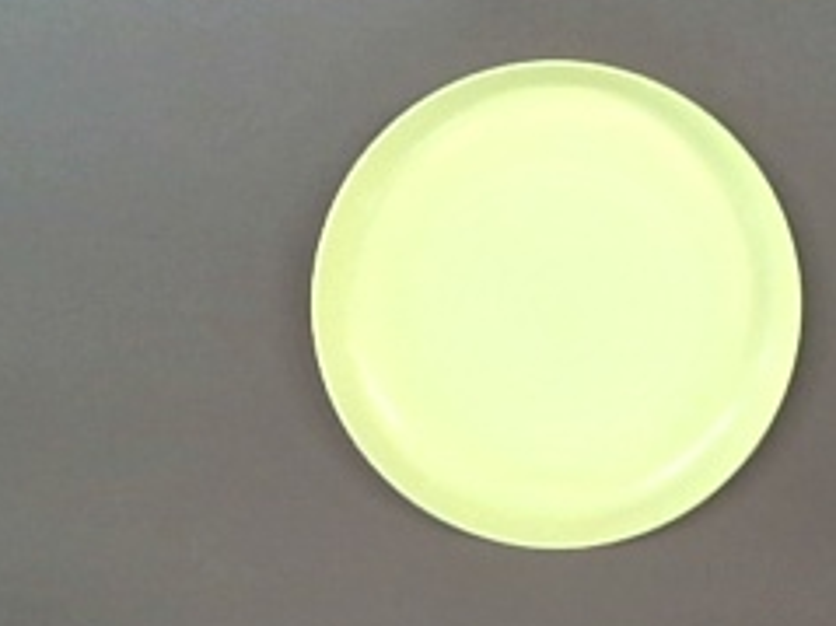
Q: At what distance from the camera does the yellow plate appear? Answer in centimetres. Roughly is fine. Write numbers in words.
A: Fifty-three centimetres
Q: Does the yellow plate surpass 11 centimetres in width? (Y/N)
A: Y
